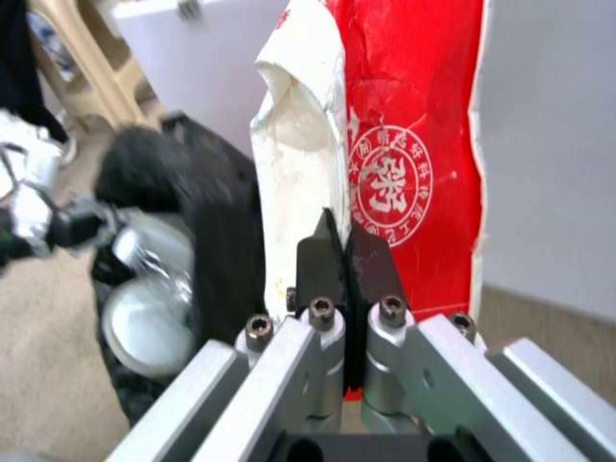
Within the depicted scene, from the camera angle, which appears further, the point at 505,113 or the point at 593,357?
the point at 593,357

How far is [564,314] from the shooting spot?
1.639 ft

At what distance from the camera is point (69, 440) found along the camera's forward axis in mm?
676

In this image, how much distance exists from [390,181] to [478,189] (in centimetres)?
4.4

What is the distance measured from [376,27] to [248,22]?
0.35m

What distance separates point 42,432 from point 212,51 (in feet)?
2.44

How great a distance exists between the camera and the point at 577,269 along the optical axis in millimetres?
410

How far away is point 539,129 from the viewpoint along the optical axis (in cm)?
32.6

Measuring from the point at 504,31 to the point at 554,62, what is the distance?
0.161 ft

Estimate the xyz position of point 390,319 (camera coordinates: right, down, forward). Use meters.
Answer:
(0.024, 0.019, 0.089)

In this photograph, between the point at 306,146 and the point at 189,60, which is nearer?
the point at 306,146

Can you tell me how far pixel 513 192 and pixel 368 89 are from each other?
33.2 cm

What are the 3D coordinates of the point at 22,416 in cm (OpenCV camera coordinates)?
(-67.5, 33.0, 74.3)

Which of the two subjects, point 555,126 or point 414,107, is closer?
point 414,107

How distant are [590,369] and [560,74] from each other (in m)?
0.36

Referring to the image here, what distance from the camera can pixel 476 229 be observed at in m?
0.16

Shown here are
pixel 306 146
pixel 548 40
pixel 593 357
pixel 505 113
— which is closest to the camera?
pixel 306 146

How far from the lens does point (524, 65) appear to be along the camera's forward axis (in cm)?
29.8

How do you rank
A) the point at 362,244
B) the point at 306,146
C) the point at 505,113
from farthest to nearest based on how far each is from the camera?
the point at 505,113 > the point at 306,146 > the point at 362,244

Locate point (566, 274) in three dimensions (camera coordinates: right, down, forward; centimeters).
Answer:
(35.6, 4.5, 42.3)

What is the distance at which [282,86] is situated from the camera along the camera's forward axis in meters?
0.13

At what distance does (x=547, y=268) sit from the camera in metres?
0.43

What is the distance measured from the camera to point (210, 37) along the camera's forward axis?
19.50 inches
